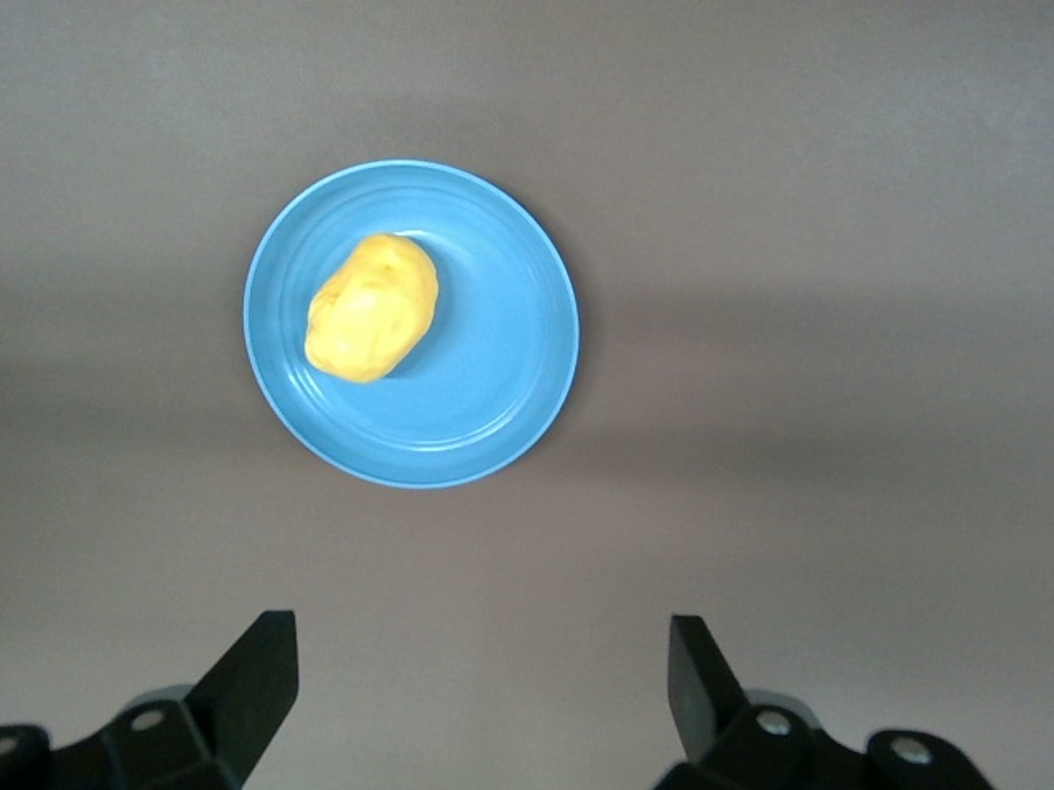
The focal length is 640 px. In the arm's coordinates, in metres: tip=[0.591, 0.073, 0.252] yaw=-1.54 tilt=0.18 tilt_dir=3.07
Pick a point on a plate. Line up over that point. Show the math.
Plate: at (481, 387)
Where the gripper would land: (516, 379)
Error right in the image ≈ -0.022 m
Error up in the image ≈ -0.006 m
Image right, in the arm's axes = (cos(yaw), sin(yaw)) = (cos(-1.54), sin(-1.54)) = (0.031, -1.000)
Image up, in the arm's axes = (-sin(yaw), cos(yaw)) = (1.000, 0.031)
Move = error right × image right + error up × image up = -0.022 × (0.031, -1.000) + (-0.006) × (1.000, 0.031) = (-0.007, 0.022) m
Target = tip + move = (0.591, 0.073) + (-0.007, 0.022) = (0.584, 0.095) m
Distance to move = √((-0.007)² + 0.022²) = 0.023 m
Lined up already (within 0.02 m)? 0.023 ≥ 0.02, so no
